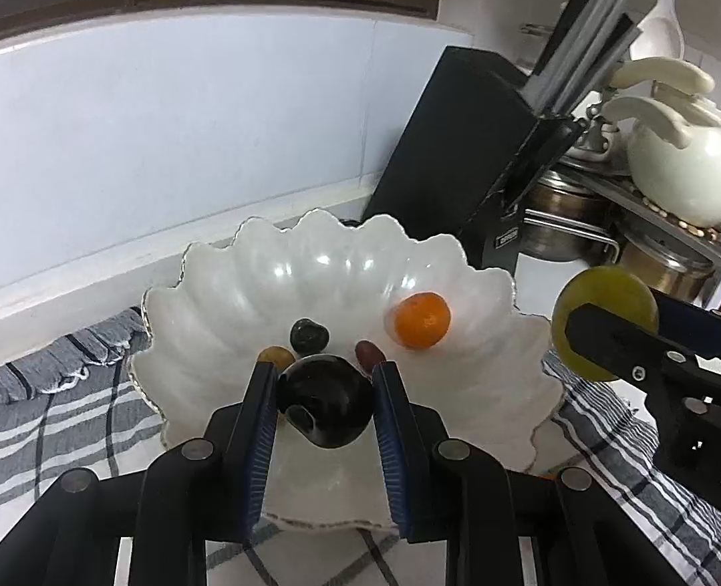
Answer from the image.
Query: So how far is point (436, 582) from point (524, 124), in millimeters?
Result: 316
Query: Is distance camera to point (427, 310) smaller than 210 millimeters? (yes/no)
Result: no
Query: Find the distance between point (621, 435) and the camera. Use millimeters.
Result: 285
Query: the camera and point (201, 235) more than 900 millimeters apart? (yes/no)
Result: no
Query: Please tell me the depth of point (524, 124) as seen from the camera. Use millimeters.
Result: 276
